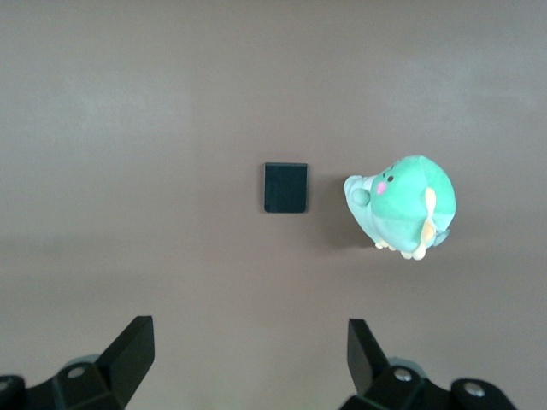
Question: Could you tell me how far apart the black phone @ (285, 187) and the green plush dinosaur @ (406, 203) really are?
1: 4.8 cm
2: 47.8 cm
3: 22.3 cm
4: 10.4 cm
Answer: 3: 22.3 cm

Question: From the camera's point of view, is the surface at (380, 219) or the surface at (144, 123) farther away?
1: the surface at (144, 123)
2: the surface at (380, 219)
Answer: 1: the surface at (144, 123)

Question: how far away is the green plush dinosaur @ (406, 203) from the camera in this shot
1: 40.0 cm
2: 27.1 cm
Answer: 1: 40.0 cm

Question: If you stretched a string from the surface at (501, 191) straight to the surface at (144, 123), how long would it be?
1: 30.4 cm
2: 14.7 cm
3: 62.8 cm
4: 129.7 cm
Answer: 3: 62.8 cm

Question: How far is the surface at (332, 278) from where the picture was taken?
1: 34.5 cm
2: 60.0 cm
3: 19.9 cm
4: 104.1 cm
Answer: 2: 60.0 cm

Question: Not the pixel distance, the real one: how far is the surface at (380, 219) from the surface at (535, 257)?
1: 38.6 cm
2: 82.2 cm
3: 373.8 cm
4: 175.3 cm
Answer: 1: 38.6 cm

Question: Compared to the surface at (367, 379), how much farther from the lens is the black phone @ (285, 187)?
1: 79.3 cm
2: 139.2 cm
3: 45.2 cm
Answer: 3: 45.2 cm

